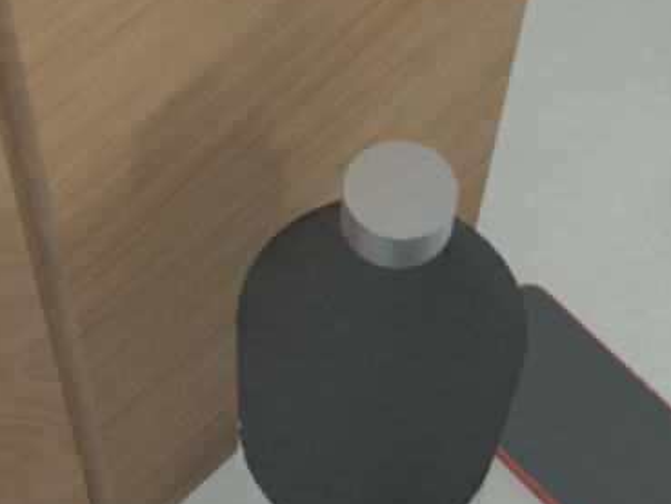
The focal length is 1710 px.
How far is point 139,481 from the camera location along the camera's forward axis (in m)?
0.667

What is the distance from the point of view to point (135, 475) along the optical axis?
0.659 meters

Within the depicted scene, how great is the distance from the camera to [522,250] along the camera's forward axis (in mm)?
797

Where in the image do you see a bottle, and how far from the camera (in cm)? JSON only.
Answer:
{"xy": [370, 403], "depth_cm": 48.5}

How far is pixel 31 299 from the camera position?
511mm

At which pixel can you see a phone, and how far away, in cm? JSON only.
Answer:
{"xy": [615, 453], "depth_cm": 74.1}

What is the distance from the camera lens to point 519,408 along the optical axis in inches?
29.51

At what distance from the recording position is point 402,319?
469 millimetres

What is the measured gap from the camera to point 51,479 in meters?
0.639
